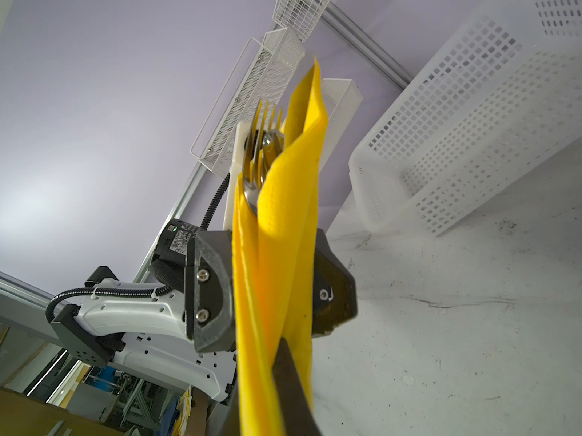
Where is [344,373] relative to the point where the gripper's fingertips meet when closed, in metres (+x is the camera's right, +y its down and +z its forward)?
(0.097, 0.196, 0.336)

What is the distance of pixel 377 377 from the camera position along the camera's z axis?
0.378 m

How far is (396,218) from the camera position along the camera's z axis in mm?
357

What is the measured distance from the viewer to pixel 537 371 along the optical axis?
0.253 m

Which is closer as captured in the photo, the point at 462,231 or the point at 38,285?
the point at 462,231

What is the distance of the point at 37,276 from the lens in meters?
0.609

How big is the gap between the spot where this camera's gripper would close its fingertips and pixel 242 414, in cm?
3.6

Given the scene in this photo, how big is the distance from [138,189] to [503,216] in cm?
74.2

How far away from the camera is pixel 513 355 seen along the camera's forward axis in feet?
0.890

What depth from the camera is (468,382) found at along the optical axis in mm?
289

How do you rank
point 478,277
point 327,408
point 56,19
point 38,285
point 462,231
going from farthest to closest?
1. point 38,285
2. point 56,19
3. point 327,408
4. point 462,231
5. point 478,277

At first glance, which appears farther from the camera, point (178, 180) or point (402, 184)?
point (178, 180)

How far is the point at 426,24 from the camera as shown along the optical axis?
55.7 centimetres

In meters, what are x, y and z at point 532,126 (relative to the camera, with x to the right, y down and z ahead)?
(0.250, -0.090, 0.283)

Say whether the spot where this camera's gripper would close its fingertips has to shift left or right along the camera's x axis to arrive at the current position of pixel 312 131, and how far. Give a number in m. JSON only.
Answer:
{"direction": "right", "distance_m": 0.018}

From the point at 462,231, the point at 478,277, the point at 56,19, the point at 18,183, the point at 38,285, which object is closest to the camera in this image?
the point at 478,277

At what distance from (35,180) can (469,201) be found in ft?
3.028

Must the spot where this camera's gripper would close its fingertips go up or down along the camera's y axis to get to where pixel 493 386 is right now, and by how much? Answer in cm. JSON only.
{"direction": "down", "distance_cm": 10.9}

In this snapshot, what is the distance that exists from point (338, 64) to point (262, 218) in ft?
2.442

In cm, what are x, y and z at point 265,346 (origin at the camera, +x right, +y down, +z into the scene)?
(-0.7, 3.1, 6.5)

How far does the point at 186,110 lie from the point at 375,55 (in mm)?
534

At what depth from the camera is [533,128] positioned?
0.284m

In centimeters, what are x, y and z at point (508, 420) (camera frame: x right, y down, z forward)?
(19.6, 17.3, 25.2)

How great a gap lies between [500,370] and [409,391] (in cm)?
10.4

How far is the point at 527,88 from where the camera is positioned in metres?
0.396

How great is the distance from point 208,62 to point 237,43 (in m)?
0.088

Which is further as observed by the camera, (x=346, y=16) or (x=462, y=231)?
(x=346, y=16)
